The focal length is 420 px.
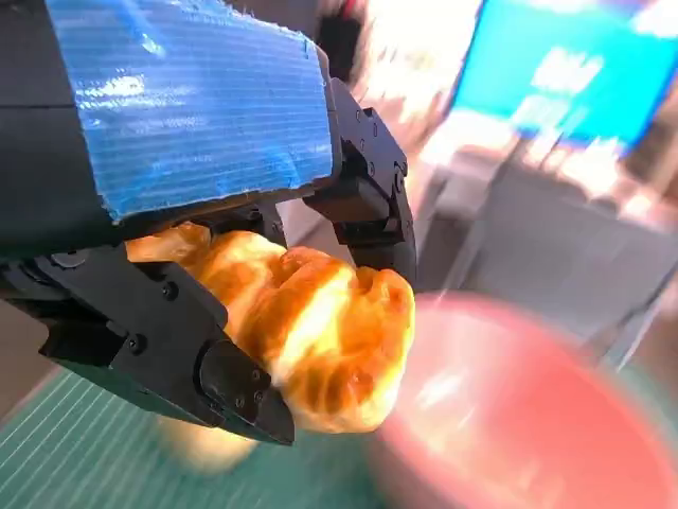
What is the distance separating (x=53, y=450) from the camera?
0.872ft

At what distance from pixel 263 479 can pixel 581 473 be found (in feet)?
0.721

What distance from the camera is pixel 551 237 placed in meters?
0.971

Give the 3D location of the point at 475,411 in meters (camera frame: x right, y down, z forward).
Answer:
(0.116, 0.131, 0.350)

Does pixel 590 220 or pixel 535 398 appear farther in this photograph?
pixel 590 220

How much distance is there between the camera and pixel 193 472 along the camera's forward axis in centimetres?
27.6

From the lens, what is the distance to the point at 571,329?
1.041m

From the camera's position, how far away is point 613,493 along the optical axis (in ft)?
0.854

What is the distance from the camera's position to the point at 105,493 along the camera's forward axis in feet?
0.820

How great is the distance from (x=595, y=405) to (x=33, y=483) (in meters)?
0.379

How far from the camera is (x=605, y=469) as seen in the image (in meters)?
0.276

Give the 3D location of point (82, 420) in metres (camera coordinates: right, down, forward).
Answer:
(-0.180, 0.115, 0.289)

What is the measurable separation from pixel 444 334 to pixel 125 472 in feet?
0.830

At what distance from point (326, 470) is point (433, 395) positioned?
10.8 cm

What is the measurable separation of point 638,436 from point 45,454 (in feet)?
1.280

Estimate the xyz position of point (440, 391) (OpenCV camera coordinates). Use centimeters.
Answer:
(8.7, 11.4, 35.1)

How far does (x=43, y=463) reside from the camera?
25.6 centimetres

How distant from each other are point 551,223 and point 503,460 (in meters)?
0.772

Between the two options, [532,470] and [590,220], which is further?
[590,220]

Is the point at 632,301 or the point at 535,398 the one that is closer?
the point at 535,398

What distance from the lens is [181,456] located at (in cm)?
28.3
